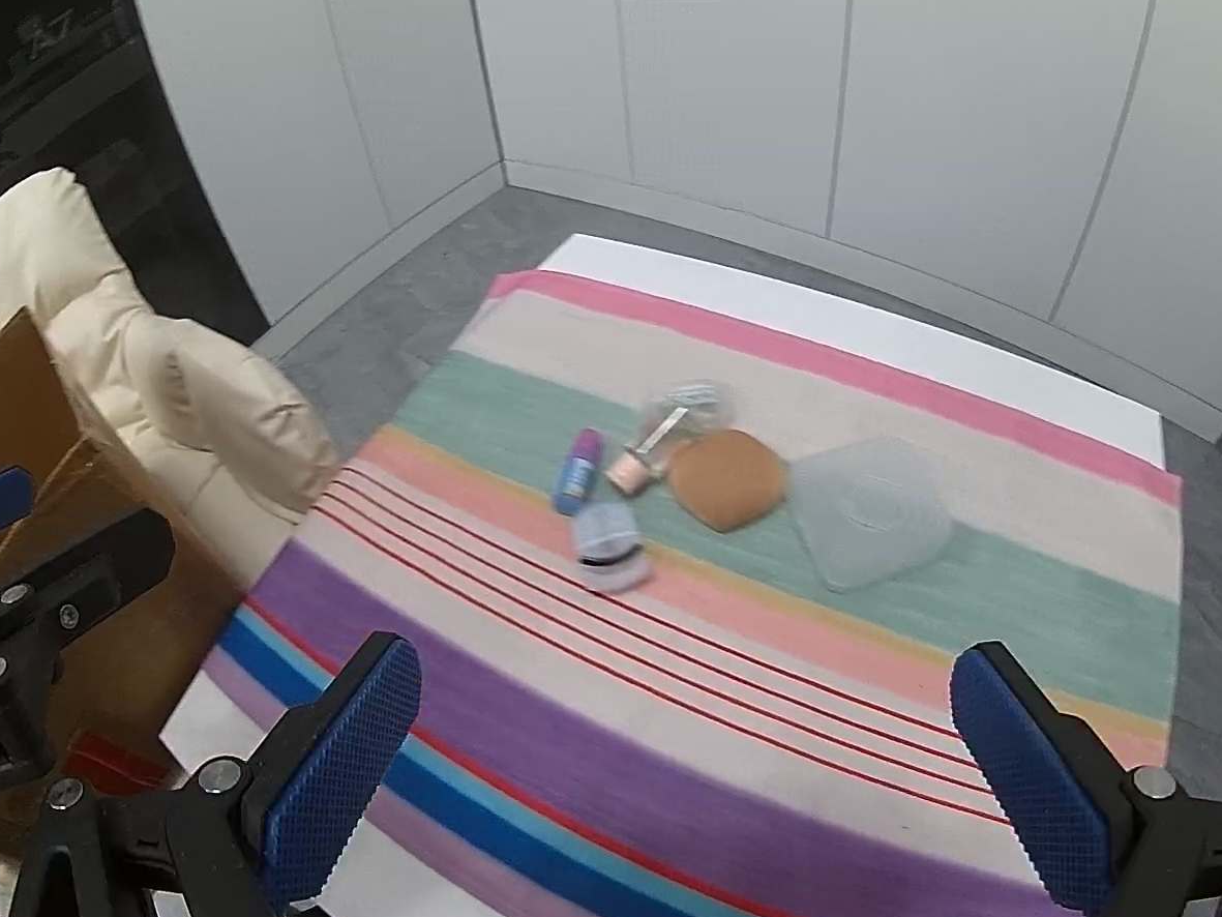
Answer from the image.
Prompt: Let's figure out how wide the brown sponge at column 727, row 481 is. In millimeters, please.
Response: 64 mm.

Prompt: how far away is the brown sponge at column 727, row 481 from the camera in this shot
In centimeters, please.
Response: 36.5 cm.

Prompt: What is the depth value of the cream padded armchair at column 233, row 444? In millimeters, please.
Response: 402 mm.

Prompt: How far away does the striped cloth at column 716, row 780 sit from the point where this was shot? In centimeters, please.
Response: 27.6 cm.

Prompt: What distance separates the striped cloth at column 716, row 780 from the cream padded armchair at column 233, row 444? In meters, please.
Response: 0.416 m.

